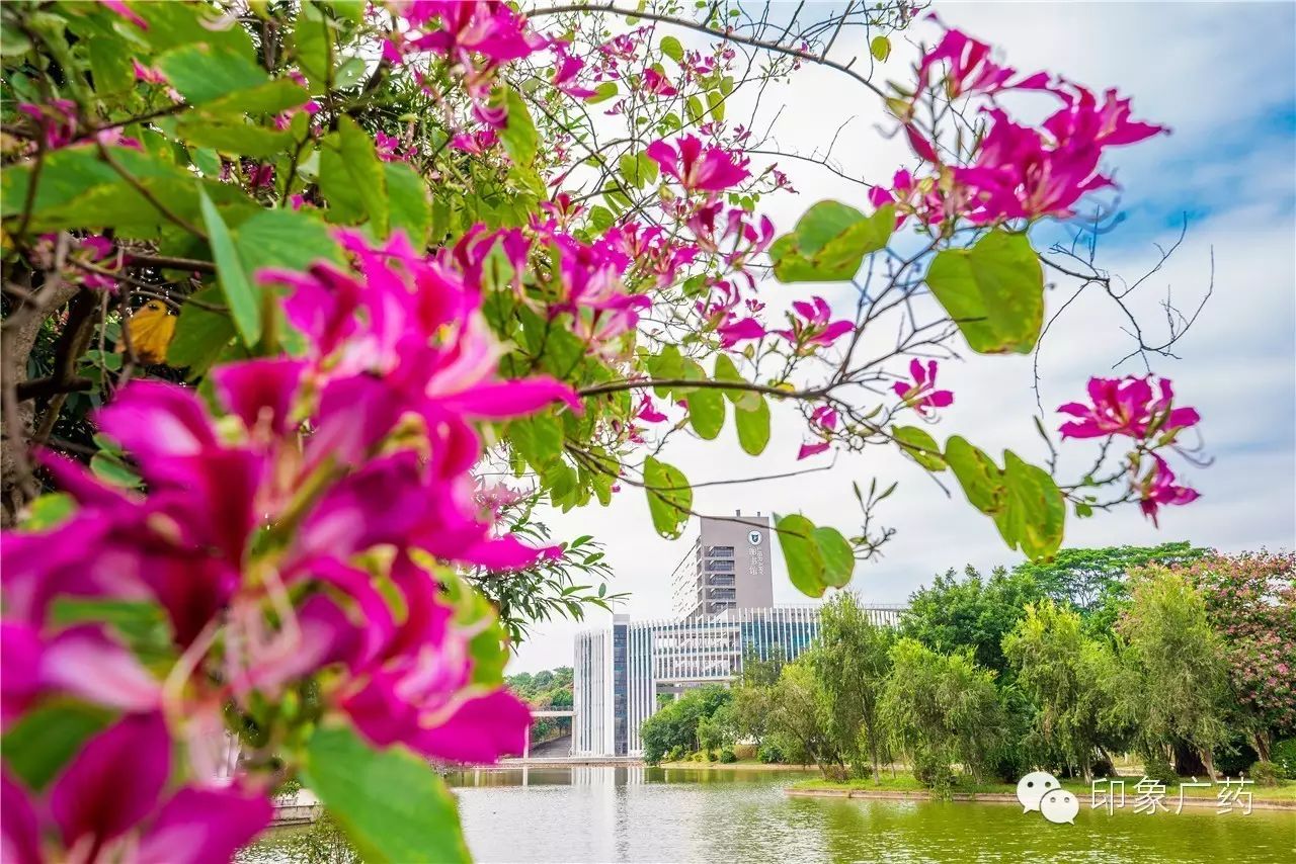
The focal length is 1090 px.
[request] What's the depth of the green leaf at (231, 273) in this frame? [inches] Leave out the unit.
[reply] 30.5
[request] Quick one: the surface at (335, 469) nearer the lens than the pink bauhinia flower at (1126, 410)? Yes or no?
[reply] yes
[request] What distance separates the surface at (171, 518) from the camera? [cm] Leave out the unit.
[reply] 75.8
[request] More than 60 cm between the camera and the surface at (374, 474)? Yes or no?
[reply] yes
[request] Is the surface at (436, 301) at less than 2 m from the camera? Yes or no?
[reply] yes
